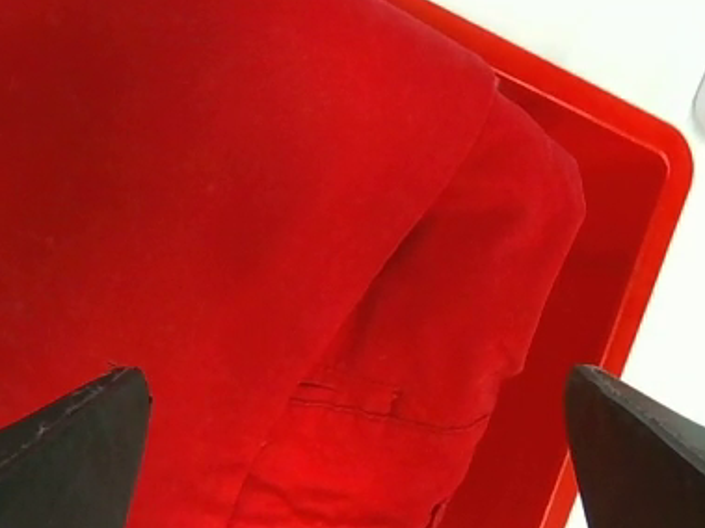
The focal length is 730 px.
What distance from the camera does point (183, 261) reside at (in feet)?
0.709

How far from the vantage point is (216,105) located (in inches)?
7.93

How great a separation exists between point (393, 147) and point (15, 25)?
0.352 feet

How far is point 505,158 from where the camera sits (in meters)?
0.236

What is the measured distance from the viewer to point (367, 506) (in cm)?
28.6

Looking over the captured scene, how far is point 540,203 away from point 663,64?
0.184 m

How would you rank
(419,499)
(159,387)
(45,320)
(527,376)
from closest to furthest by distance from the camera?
(45,320), (159,387), (419,499), (527,376)

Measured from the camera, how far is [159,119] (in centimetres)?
19.8

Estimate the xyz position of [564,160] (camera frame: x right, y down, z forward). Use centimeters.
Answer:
(7.2, -3.5, 24.9)

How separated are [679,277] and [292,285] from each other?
9.82 inches

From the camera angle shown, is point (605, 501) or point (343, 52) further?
point (343, 52)

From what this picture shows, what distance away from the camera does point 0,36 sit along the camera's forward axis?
17.6 centimetres

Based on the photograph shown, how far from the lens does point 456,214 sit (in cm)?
23.8

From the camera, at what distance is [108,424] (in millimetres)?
126

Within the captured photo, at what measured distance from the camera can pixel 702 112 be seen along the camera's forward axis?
37.3cm

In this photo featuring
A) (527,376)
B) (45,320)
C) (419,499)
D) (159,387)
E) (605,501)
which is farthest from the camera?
(527,376)

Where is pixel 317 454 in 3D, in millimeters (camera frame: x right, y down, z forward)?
(-14, 73, 275)

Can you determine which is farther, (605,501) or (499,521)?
(499,521)

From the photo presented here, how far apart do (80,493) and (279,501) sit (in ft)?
0.571

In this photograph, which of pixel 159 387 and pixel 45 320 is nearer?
pixel 45 320

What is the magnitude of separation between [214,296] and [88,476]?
0.112 m

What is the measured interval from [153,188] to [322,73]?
0.058 meters

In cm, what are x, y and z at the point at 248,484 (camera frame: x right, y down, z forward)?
(-3.9, 8.3, 27.2)
